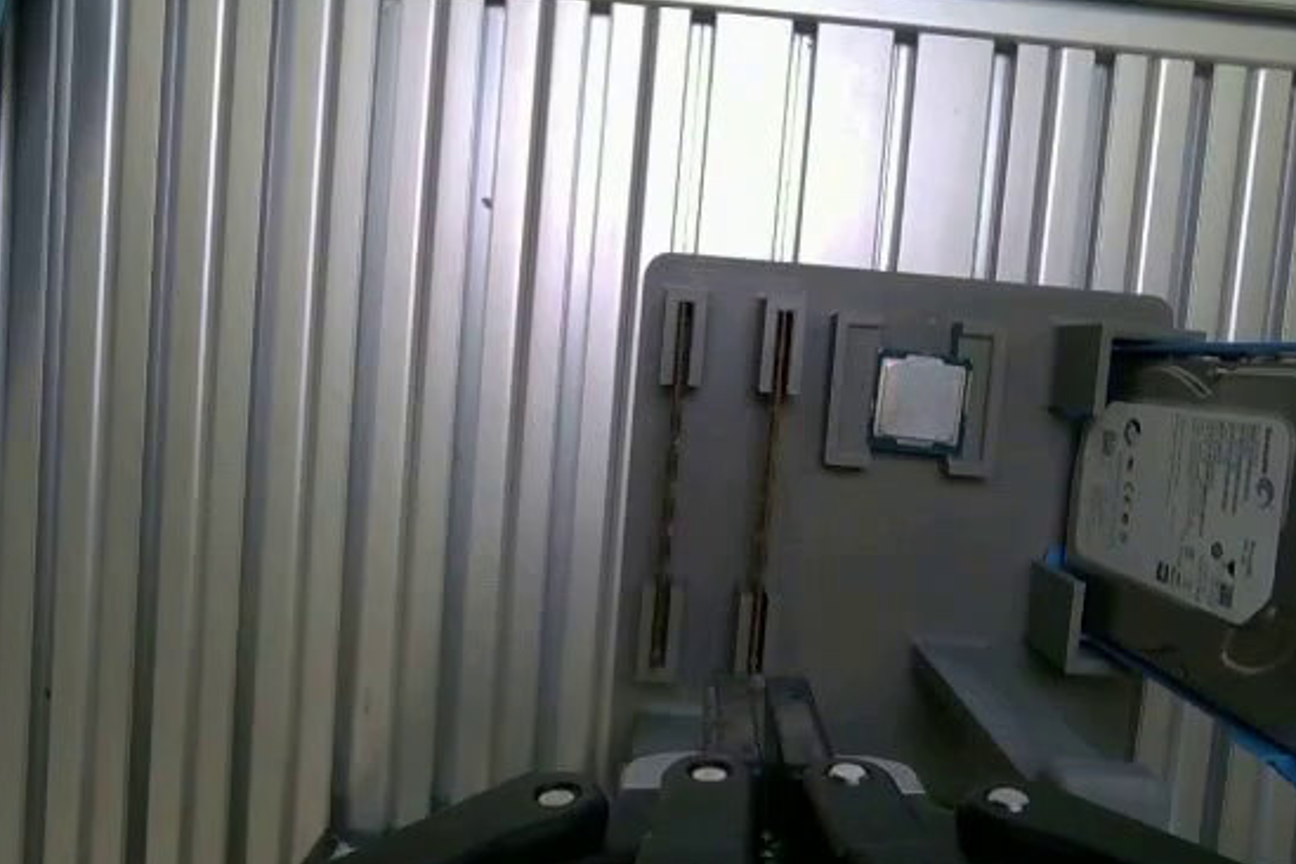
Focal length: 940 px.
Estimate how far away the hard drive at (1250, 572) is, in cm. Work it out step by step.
True size ≈ 9.8 cm
Opposite edges: (1241, 720), (1264, 362)
Size in the image = √((1264 − 1241)² + (720 − 362)²) = 359 px
Depth = focal length × true size / size in the image = 940 × 9.8 / 359 = 25.7 cm
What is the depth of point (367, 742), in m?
0.370
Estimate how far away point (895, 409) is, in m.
0.348
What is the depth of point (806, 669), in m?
0.365
